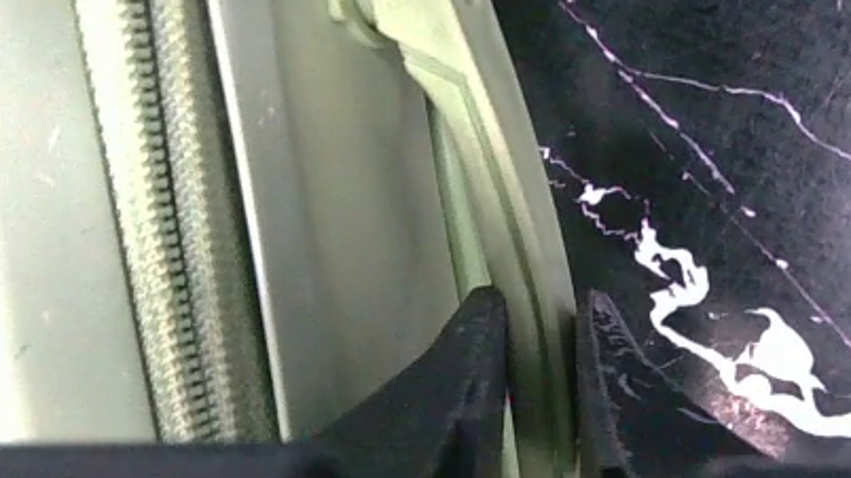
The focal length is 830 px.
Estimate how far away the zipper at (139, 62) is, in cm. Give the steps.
Actual size ≈ 1.4 cm
Opposite edges: (87, 72), (208, 50)
Size in the image = √((208 - 87)² + (72 - 50)²) = 123 px
Depth = focal length · actual size / size in the image = 830 · 1.4 / 123 = 9.4 cm
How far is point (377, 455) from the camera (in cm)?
7.5
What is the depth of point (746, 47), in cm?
19.3
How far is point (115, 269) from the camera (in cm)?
9.8
